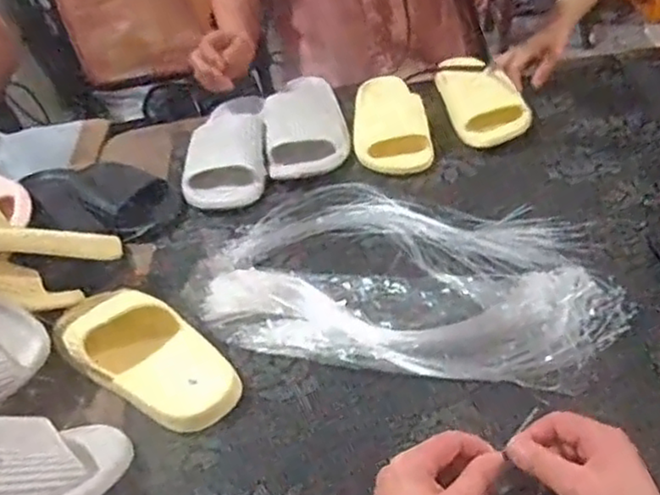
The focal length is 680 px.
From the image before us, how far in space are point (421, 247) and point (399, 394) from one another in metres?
0.21

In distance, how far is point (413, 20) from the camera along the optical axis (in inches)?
42.21

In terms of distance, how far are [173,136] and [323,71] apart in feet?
0.94

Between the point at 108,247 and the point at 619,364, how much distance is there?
554 mm

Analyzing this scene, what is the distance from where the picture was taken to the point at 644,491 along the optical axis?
0.41 metres

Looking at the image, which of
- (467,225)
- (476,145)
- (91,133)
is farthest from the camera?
(91,133)

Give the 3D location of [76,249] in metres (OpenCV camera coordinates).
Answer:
(-0.265, 0.004, 0.764)

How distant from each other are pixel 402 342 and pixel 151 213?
0.41 metres

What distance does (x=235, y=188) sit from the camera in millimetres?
934

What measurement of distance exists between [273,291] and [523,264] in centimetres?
27.6

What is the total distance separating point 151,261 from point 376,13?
533mm

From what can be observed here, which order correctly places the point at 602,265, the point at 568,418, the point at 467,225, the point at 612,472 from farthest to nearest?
the point at 467,225 → the point at 602,265 → the point at 568,418 → the point at 612,472

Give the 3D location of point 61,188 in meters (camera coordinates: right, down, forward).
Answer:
(-0.343, -0.074, 0.941)

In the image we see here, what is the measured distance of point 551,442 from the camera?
0.47 metres

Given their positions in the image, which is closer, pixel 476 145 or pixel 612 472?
pixel 612 472

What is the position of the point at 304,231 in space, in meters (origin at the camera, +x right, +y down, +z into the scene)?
(-0.029, -0.018, 0.839)

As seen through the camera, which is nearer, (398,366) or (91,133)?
(398,366)

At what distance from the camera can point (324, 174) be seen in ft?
3.12

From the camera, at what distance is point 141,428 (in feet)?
2.17

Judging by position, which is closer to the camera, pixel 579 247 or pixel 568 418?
pixel 568 418

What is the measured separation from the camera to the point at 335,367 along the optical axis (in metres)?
0.67

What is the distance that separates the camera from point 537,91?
998 mm

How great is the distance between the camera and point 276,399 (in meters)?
0.66
